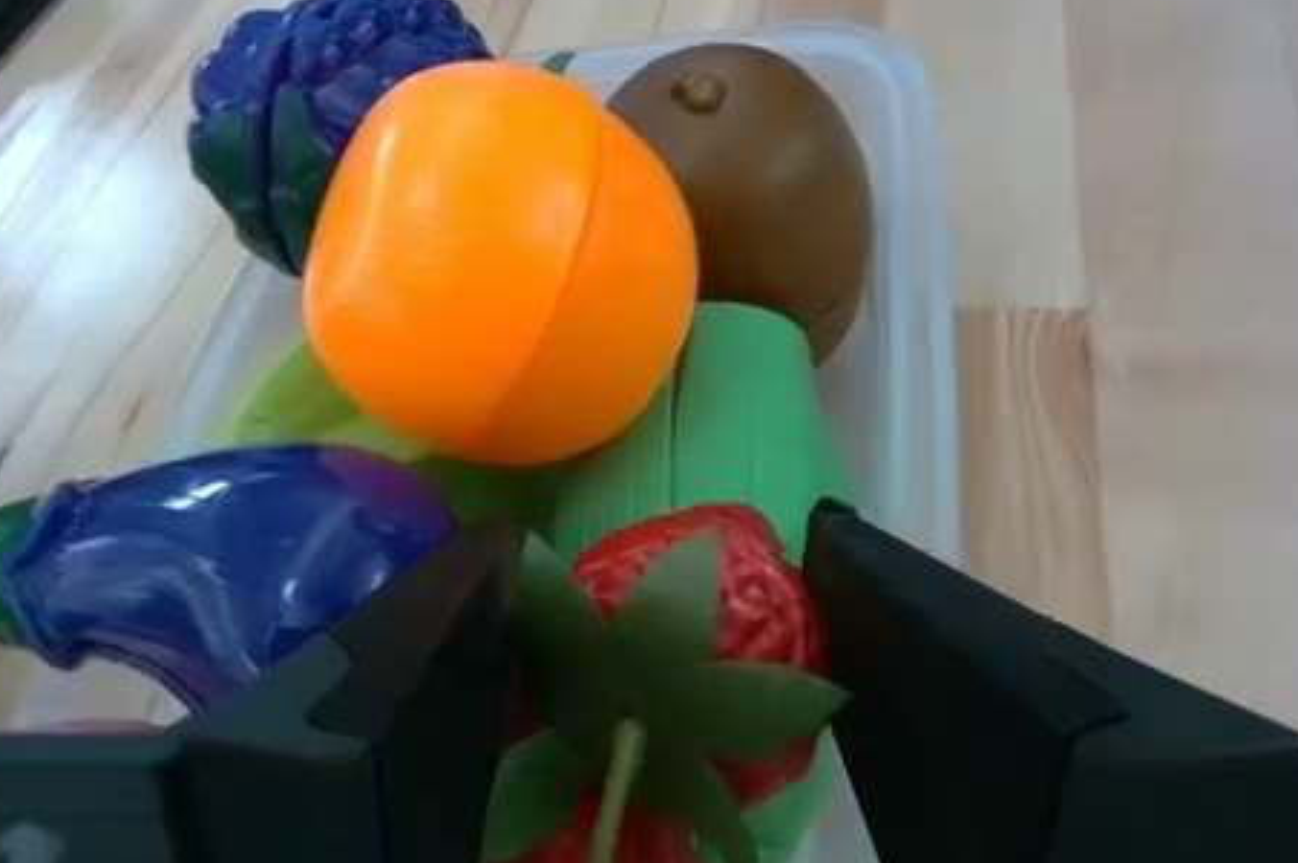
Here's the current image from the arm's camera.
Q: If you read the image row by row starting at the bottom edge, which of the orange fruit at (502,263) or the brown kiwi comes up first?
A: the orange fruit
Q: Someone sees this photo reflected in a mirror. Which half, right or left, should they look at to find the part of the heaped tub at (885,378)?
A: left
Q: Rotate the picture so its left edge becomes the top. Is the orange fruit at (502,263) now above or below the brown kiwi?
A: above
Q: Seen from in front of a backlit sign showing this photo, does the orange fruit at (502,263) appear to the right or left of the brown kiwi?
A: left
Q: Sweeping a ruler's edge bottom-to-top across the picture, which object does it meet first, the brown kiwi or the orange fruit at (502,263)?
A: the orange fruit
